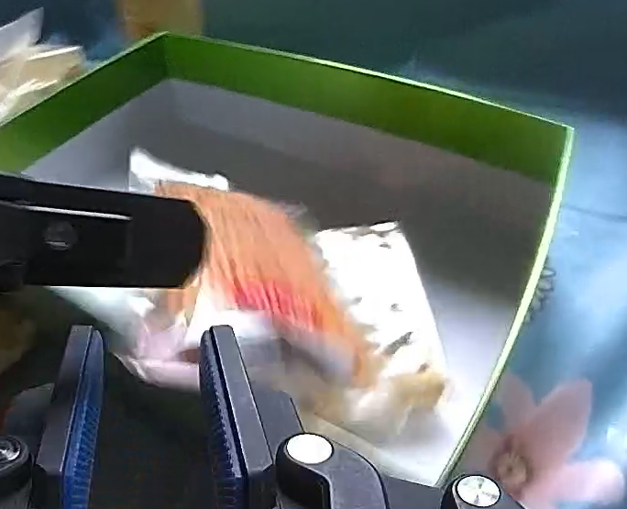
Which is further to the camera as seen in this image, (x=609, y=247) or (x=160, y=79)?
(x=160, y=79)

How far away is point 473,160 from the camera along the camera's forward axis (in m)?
0.295

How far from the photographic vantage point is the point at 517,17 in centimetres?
43.4

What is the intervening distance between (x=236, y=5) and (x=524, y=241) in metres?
0.349

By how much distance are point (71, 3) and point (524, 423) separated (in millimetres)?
581

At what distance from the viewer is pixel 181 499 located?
0.196 m

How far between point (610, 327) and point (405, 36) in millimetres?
310

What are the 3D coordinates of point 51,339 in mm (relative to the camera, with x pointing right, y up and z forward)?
(-112, -39, 226)

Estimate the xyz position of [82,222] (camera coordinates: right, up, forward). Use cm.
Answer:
(-3.9, 0.5, 8.9)

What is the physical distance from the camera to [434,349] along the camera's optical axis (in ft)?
0.757

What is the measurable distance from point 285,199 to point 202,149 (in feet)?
0.261

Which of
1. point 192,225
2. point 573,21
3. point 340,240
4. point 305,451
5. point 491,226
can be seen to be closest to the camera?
point 305,451

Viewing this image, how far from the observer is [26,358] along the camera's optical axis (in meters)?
0.233

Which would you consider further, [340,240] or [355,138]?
[355,138]

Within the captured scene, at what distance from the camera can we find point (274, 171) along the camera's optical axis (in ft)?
1.152

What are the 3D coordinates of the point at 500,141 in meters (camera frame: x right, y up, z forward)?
(0.100, 0.055, 0.282)

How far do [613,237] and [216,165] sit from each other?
0.833ft

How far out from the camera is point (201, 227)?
11.6 cm

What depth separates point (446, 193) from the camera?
31.6 centimetres

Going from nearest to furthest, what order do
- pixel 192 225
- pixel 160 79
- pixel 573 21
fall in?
pixel 192 225 → pixel 160 79 → pixel 573 21

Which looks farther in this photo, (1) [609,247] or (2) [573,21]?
(2) [573,21]

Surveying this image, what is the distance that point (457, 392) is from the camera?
233mm

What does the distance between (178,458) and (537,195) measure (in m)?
0.217
